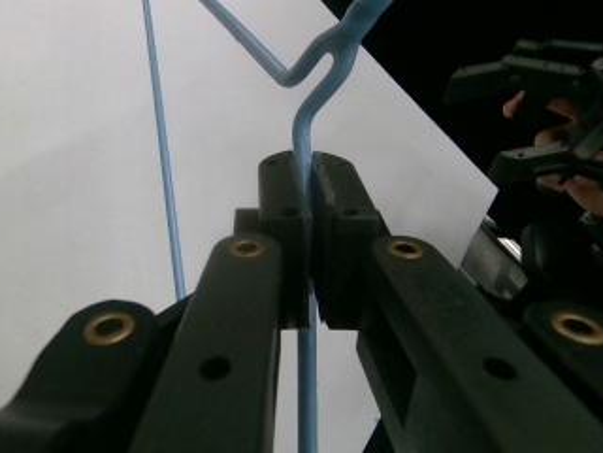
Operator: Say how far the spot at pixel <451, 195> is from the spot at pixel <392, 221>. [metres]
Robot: 0.135 metres.
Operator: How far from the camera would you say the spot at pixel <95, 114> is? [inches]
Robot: 12.2 inches.
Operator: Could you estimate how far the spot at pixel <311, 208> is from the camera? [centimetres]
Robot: 10.1 centimetres.
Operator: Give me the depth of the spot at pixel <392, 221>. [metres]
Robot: 0.441 metres.
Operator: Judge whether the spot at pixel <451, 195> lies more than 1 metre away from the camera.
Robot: No.
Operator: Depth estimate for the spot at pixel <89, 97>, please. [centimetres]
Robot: 31.4 centimetres.
